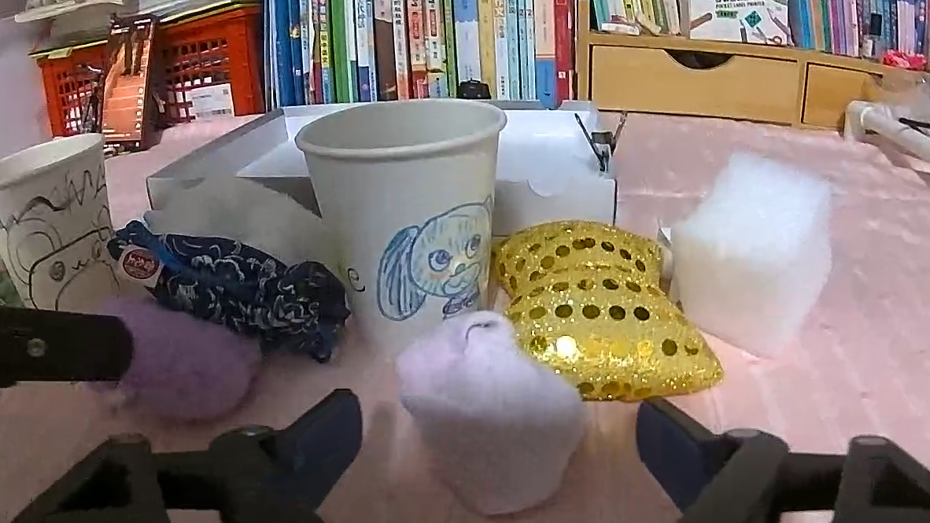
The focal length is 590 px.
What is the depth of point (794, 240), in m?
0.191
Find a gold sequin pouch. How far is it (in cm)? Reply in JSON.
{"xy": [597, 309], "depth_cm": 20.3}
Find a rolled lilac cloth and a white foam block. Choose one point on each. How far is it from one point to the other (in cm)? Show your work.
Rolled lilac cloth: pixel (496, 419), depth: about 14.6 cm
White foam block: pixel (751, 247), depth: about 19.6 cm
Gap across the image: about 10.0 cm
Depth gap = 19.6 - 14.6 = 5.0 cm
Total distance = sqrt(gap across the image^2 + depth gap^2) = sqrt(10.0^2 + 5.0^2) = 11.2 cm
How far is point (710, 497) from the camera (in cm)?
7.1
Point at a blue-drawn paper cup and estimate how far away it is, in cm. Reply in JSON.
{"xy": [404, 215], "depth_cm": 19.0}
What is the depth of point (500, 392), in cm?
14.6
